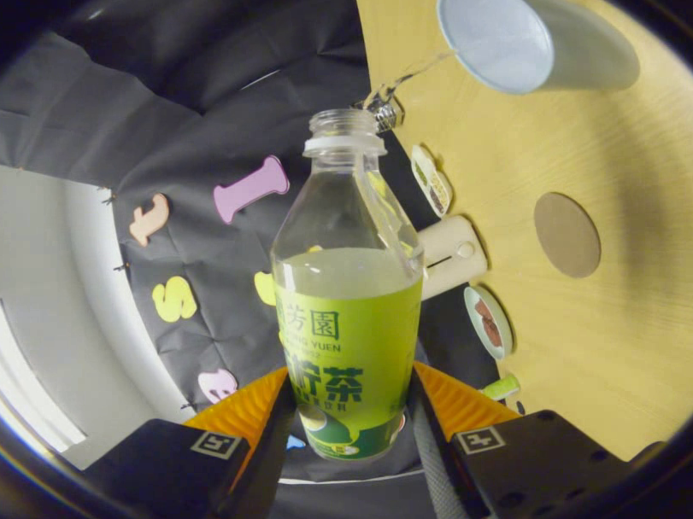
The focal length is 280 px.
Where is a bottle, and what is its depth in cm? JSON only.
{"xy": [346, 246], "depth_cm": 9.0}
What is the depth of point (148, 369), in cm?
108.5
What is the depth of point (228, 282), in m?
0.899
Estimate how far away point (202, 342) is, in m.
0.930
